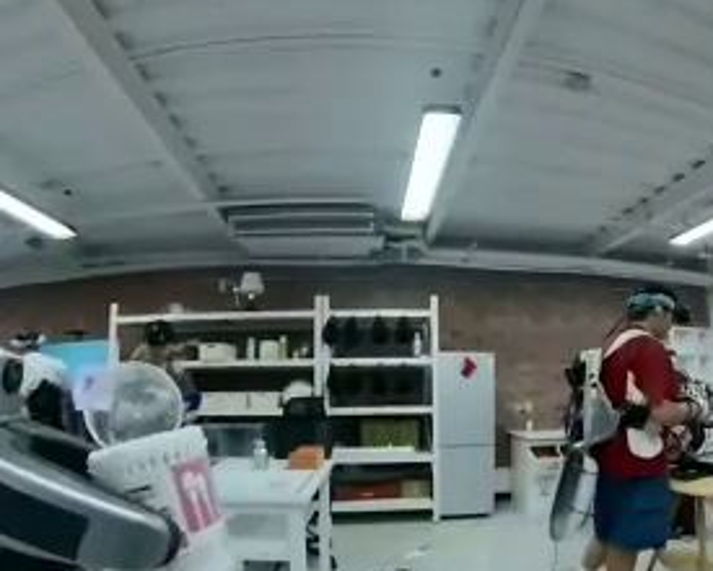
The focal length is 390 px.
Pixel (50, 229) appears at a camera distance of 302 cm.
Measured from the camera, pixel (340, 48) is 209 cm away.
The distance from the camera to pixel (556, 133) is 262 cm.
